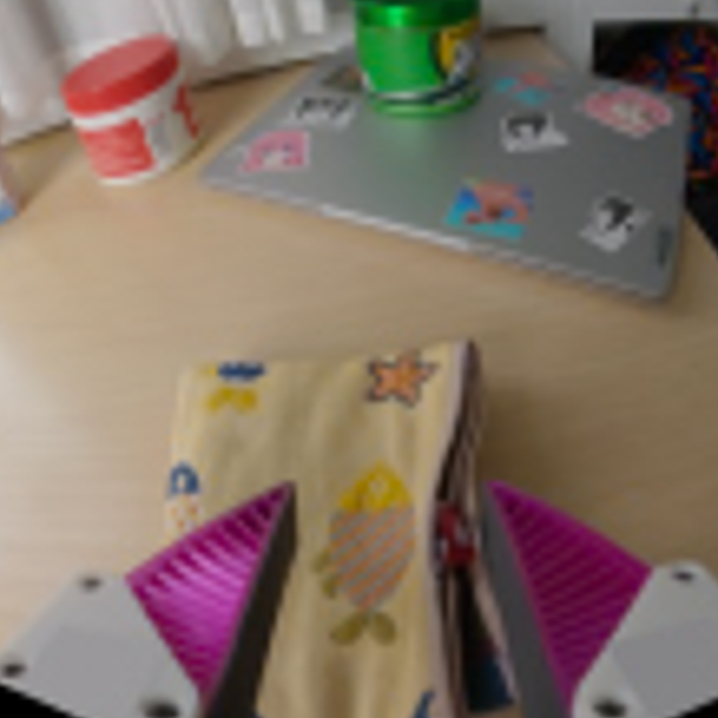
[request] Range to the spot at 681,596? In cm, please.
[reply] 9.0 cm
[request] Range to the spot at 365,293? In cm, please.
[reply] 31.1 cm
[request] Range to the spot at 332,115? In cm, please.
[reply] 39.4 cm
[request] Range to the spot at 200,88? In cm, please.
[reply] 48.3 cm
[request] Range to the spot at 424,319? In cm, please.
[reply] 29.4 cm
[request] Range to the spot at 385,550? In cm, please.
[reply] 21.5 cm
